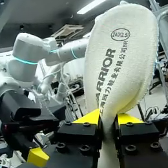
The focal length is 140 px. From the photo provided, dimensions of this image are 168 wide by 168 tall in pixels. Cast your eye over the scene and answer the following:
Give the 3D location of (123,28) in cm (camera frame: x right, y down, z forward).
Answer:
(3.6, -5.1, 11.4)

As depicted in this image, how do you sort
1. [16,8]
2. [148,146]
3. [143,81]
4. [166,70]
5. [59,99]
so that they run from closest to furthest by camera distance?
1. [148,146]
2. [143,81]
3. [166,70]
4. [59,99]
5. [16,8]

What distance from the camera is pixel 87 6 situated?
3.22 meters

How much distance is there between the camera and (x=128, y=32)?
0.11 metres

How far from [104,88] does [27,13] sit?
4615mm

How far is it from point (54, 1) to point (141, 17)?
4.40m

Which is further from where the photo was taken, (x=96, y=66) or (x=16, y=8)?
(x=16, y=8)

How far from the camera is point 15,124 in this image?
0.21 meters

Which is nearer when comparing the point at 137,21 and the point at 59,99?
the point at 137,21

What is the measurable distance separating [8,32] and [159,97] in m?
4.97

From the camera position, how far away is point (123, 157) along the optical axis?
0.226ft

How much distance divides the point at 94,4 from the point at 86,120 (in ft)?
12.41

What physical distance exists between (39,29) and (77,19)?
1.62 m

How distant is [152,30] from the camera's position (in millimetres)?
102

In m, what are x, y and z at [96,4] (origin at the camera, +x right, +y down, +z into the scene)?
(0.278, -2.140, 3.232)

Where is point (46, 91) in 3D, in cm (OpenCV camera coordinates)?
(-40.9, 9.0, 146.8)

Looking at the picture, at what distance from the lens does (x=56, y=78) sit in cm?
180.3

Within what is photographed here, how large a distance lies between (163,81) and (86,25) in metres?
5.11

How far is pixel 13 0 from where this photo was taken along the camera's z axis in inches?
94.44

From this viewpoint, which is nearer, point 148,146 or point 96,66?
point 148,146

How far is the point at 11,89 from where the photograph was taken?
11.03 inches

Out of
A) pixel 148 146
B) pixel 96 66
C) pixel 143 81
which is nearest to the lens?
pixel 148 146

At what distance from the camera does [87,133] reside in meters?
0.09
